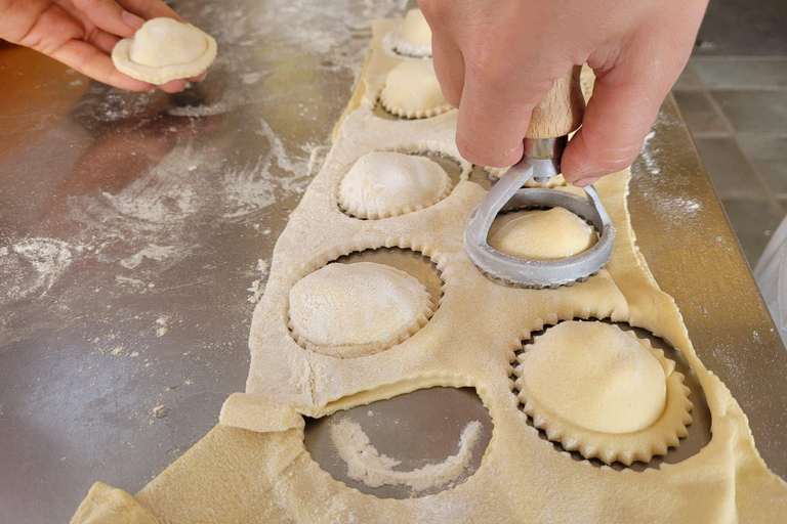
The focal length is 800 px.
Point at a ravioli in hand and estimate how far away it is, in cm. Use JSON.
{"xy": [165, 51], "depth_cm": 45.4}
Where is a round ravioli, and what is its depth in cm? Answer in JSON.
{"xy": [603, 392], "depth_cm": 27.1}
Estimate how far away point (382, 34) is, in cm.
53.1
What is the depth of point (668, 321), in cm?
30.3
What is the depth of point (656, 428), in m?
0.273
